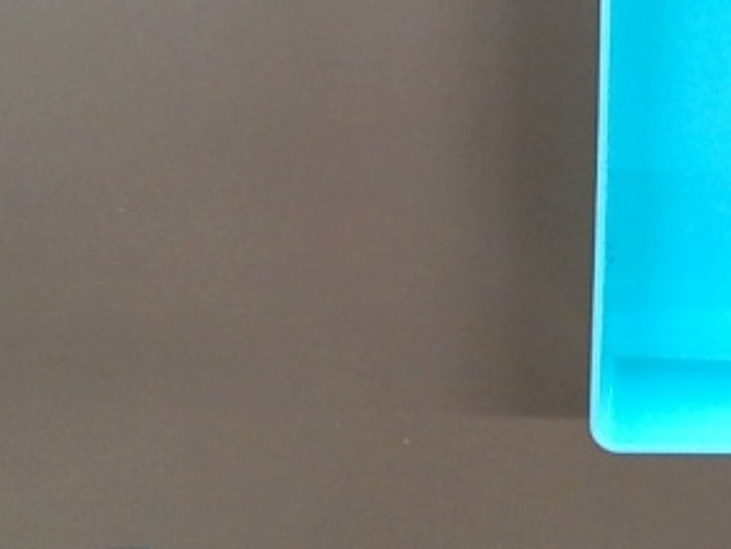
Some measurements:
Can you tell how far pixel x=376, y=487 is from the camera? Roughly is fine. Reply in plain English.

About 621 mm.

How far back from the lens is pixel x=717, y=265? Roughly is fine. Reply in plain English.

It's about 538 mm away.

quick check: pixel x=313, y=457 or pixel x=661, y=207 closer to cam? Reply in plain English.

Pixel x=661, y=207, I think.

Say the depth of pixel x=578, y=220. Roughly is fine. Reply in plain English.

Looks like 547 mm.

